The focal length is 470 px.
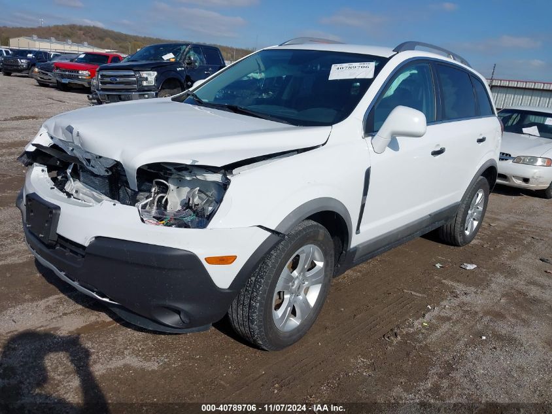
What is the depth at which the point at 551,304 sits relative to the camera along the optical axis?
413 centimetres

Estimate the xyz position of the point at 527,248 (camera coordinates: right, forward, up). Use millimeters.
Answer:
(3008, 5615, -493)

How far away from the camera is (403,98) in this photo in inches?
148

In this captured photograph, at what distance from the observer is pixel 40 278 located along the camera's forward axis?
364 cm

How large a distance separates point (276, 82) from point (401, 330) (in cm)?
217

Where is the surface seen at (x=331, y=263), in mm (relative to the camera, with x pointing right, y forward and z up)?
(379, 3187, -382)

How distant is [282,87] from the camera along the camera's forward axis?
3756 millimetres

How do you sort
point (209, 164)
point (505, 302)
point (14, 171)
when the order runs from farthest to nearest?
point (14, 171) → point (505, 302) → point (209, 164)

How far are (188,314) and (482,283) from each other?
3128mm

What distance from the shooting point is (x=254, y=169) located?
2557 millimetres

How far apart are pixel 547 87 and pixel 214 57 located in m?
19.8

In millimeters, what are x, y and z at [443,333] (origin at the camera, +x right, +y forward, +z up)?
(1240, 3472, -933)

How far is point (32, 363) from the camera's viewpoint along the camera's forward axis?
2684mm

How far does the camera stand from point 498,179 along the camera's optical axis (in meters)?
8.22

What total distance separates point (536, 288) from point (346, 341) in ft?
7.64

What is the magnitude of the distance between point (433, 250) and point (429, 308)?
146 centimetres

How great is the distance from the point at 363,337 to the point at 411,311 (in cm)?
66

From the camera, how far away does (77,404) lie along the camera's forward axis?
2.41 meters

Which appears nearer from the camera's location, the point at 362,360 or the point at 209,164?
the point at 209,164

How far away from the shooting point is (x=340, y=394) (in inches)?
106

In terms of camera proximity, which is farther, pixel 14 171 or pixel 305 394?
pixel 14 171

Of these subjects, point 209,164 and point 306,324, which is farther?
point 306,324

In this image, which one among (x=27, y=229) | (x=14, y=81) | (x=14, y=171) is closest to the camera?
(x=27, y=229)
